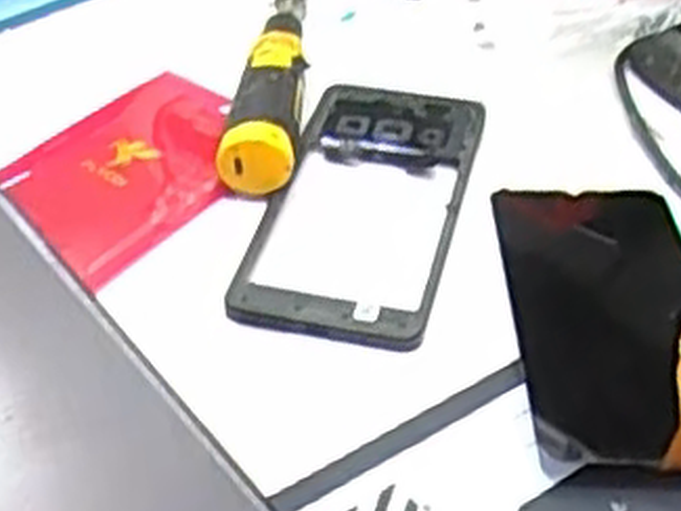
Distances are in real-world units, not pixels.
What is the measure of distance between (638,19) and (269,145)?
0.195m

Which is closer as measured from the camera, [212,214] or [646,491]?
[646,491]

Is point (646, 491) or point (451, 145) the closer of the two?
point (646, 491)

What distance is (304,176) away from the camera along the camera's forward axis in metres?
0.527

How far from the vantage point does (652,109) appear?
553mm

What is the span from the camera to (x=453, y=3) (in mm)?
638

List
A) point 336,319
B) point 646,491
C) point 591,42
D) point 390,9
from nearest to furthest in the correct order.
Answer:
point 646,491 → point 336,319 → point 591,42 → point 390,9

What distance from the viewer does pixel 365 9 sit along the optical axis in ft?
2.120

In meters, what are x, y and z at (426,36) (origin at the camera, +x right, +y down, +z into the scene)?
(0.043, -0.110, 0.614)

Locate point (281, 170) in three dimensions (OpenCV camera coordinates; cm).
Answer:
(-2.4, -3.5, 49.6)

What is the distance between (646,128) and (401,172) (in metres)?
0.108

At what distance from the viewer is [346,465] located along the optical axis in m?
0.394

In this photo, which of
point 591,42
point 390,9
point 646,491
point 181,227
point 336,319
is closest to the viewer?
point 646,491

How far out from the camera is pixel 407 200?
52.0 centimetres

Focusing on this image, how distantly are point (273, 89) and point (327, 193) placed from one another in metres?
0.052

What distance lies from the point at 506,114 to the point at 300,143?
9.6 cm

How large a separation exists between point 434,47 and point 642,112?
111 mm

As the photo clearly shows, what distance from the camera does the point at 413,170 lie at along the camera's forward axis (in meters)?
0.525

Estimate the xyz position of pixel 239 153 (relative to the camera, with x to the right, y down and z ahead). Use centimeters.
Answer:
(-4.2, -4.2, 49.5)

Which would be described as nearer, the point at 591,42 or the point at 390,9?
the point at 591,42

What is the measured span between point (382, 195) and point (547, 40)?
0.121 metres

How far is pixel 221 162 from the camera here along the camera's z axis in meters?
0.499

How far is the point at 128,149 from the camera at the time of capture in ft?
1.704
